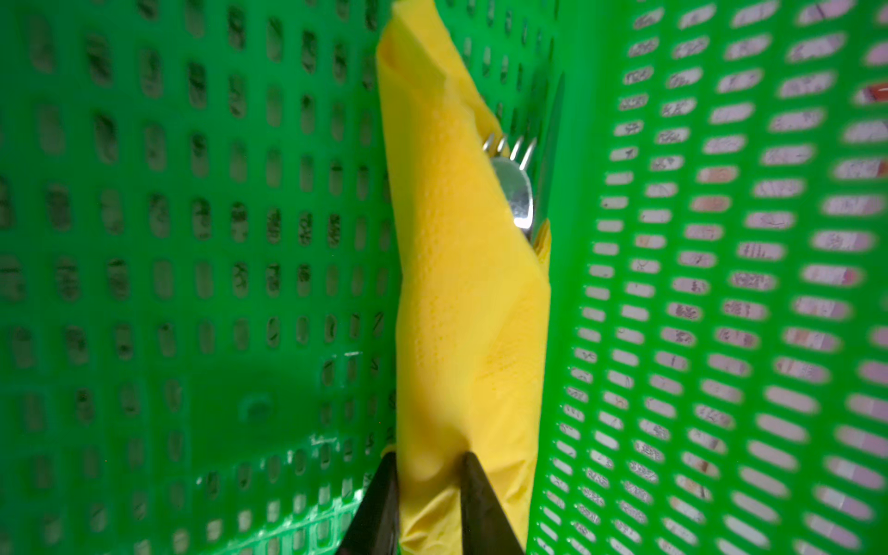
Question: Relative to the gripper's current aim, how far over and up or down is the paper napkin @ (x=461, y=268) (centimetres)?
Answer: 0.8cm to the right / 5.9cm up

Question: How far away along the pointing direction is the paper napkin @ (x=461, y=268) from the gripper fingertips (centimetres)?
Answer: 0.6cm

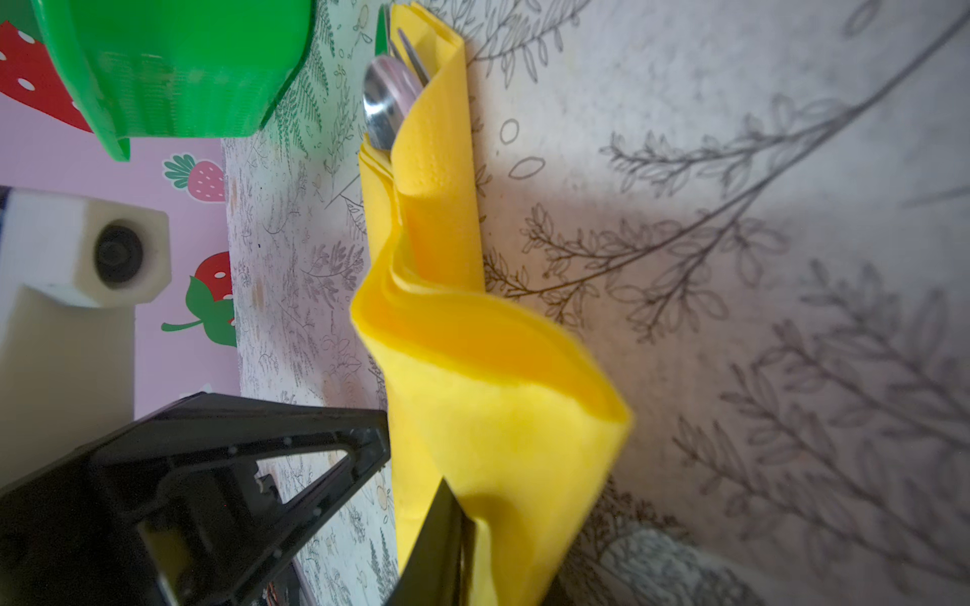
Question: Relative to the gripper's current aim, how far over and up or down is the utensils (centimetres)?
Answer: 2.4cm to the left / 9.0cm up

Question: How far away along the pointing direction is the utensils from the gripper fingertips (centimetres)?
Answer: 4.4cm

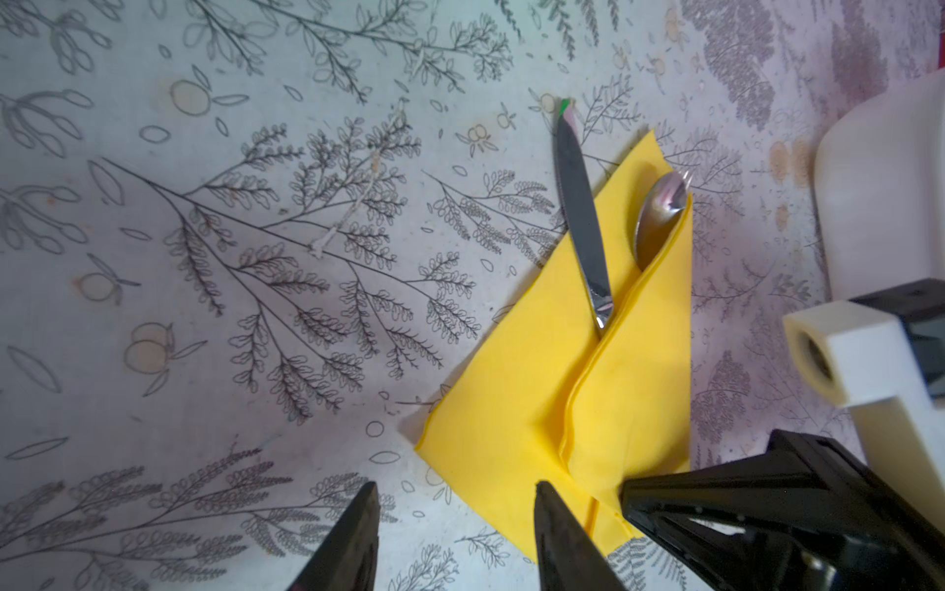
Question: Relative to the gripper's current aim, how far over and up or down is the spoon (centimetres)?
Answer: 10.5cm to the right / 5.2cm up

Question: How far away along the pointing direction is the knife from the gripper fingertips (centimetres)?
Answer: 9.9cm

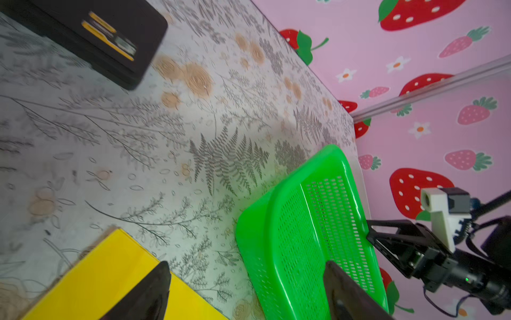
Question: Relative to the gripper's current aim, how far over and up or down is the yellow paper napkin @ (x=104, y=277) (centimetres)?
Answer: 12.1cm to the left / 5.8cm down

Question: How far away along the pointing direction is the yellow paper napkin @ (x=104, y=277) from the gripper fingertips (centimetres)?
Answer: 3.7cm

